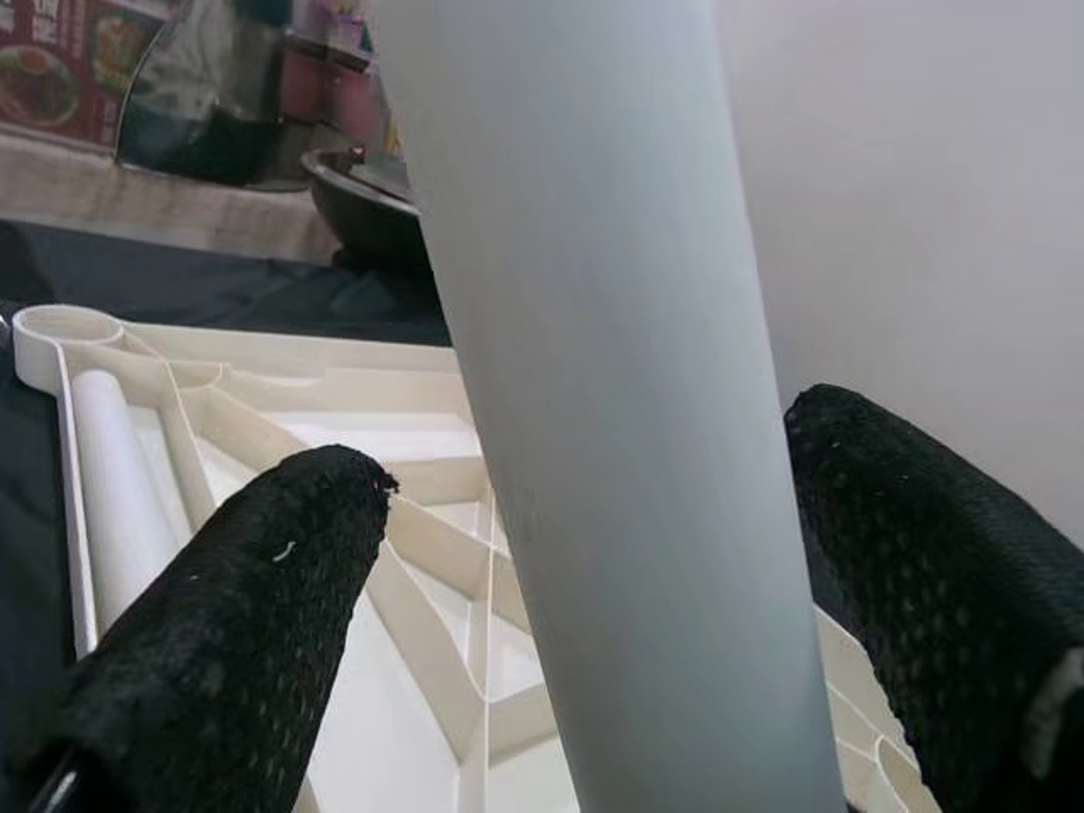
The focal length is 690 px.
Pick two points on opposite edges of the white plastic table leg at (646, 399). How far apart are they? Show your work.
Physical size ≈ 3.6 cm
Opposite edges: (476, 428), (775, 378)
Apparent size = √((775 − 476)² + (428 − 378)²) = 303 px
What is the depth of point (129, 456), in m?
0.324
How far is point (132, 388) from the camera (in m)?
0.386
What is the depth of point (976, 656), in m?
0.062
